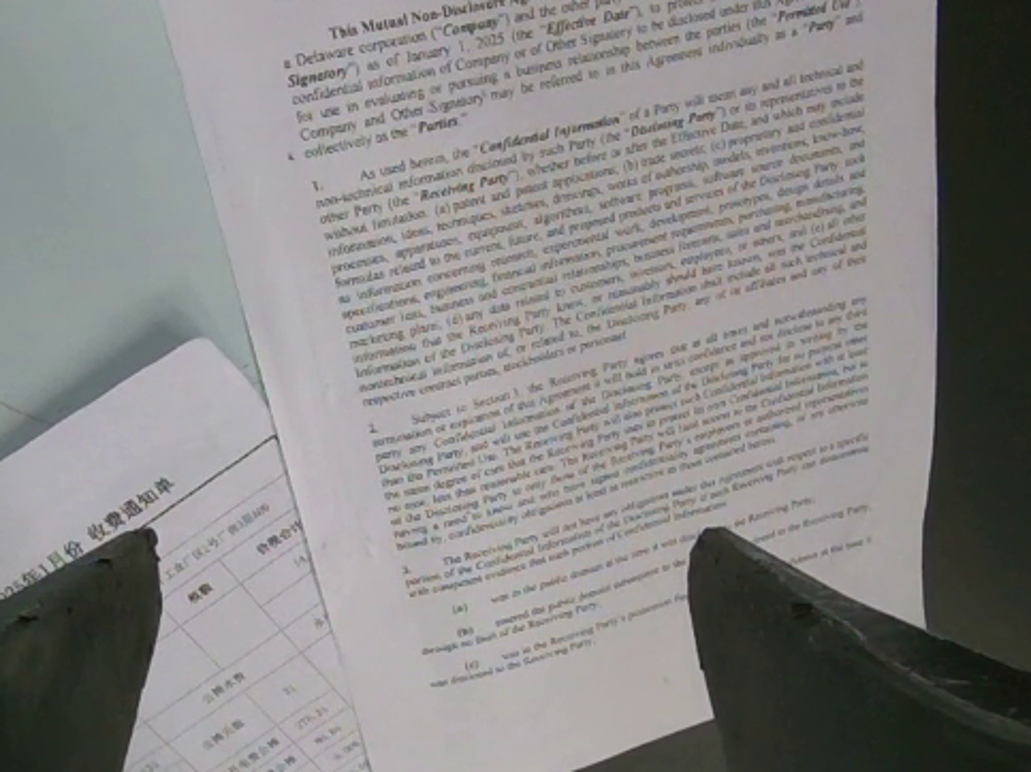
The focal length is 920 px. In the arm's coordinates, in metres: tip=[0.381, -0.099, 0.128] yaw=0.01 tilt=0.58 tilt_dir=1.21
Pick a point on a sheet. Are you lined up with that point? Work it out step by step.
Sheet: at (566, 133)
Where the gripper would land: (331, 370)
Gap right in the picture ≈ 0.067 m
Gap up in the picture ≈ 0.062 m
Picture right, in the arm's axes = (cos(yaw), sin(yaw)) = (cos(0.01), sin(0.01)) = (1.000, 0.010)
Picture up, in the arm's axes = (-sin(yaw), cos(yaw)) = (-0.010, 1.000)
Move = gap right × picture right + gap up × picture up = 0.067 × (1.000, 0.010) + 0.062 × (-0.010, 1.000) = (0.066, 0.063) m
New position = tip + move = (0.381, -0.099) + (0.066, 0.063) = (0.447, -0.036) m
Length of the move = √(0.066² + 0.063²) = 0.091 m
Lined up (within 0.02 m)? 0.091 ≥ 0.02, so no
